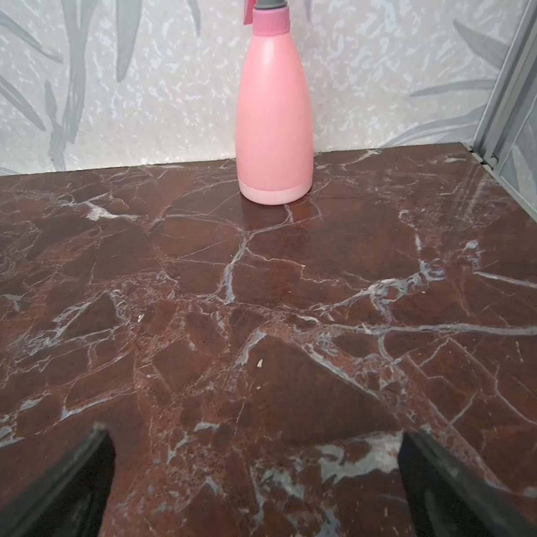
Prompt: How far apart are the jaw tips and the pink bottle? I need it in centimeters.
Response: 25.4

